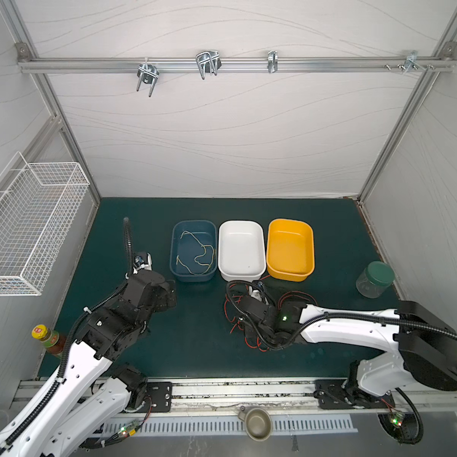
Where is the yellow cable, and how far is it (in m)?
(203, 246), 1.067 m
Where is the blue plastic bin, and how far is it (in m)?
(193, 248), 1.066 m
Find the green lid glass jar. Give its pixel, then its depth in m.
(370, 283), 0.881 m
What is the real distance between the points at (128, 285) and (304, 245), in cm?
73.3
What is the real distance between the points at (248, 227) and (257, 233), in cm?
4.7
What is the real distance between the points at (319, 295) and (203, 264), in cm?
41.0
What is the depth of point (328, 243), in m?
0.997
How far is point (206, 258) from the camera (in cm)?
103.5
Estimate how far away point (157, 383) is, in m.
0.764
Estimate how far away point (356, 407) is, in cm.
72.8
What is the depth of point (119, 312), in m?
0.536
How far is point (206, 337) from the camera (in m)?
0.854
